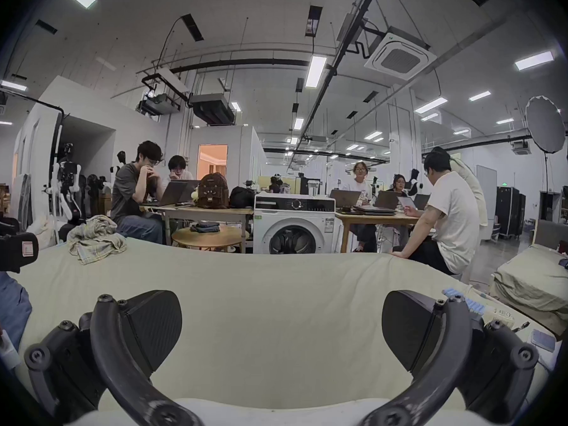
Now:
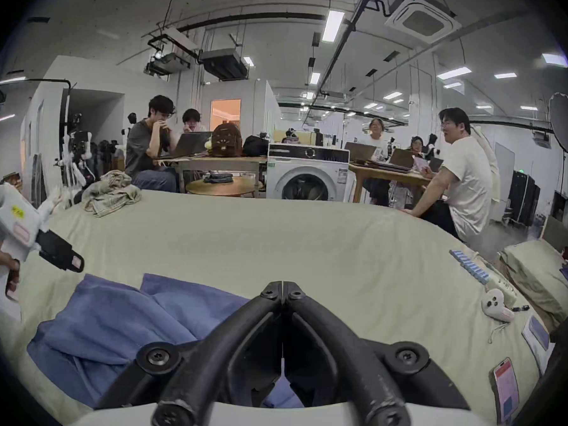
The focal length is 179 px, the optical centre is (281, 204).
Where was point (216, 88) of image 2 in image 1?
[204, 132]
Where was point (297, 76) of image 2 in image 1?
[281, 122]
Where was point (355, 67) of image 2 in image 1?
[337, 110]
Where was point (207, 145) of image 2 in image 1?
[193, 195]
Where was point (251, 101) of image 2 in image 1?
[237, 147]
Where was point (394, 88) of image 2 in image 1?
[374, 128]
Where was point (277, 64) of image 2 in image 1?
[263, 110]
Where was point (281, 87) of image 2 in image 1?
[266, 132]
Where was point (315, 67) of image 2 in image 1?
[298, 112]
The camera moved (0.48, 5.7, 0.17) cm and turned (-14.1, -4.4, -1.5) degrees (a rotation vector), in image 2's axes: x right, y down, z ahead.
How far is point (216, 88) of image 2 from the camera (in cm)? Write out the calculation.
In image 1: (204, 132)
Lens distortion: too large to triangulate
Depth by eye ≈ 508.9 cm
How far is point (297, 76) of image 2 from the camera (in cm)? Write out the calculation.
In image 1: (281, 122)
Lens distortion: too large to triangulate
Depth by eye ≈ 608.1 cm
